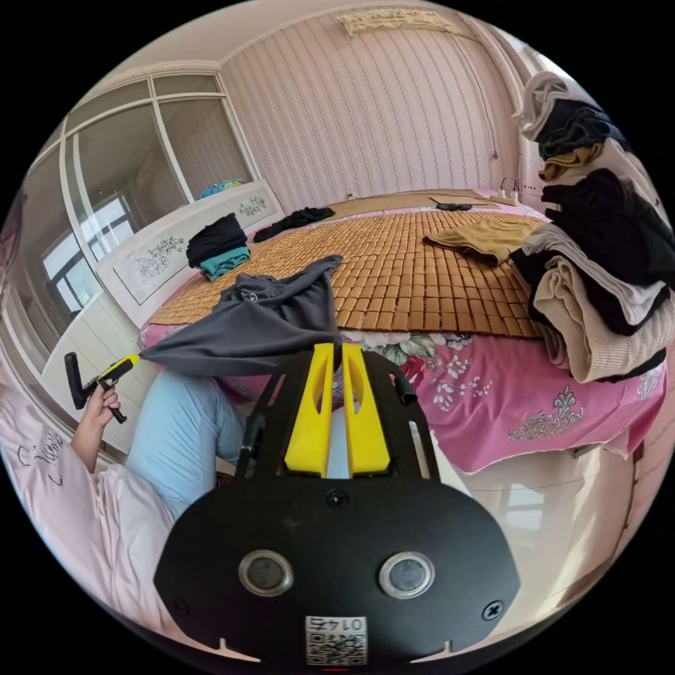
Input: What's the length of the vector from pixel (x=187, y=452) to pixel (x=292, y=208), in m?
Output: Around 2.223 meters
Input: What's the spatial distance between pixel (x=408, y=316) and pixel (x=399, y=242), in m?
Output: Around 0.330 meters
Input: Depth to pixel (x=430, y=178), please. Give it in m.
Output: Around 1.203 meters
Input: What is the distance between the camera and pixel (x=187, y=452), in m?
Output: Around 0.292 meters
Input: Next, the distance between pixel (x=351, y=207) and pixel (x=430, y=178). Give it in m.
Output: Around 0.828 meters
Input: Depth-wise, how much farther is pixel (x=399, y=242) than pixel (x=408, y=316), in m?
Output: Around 0.216 meters
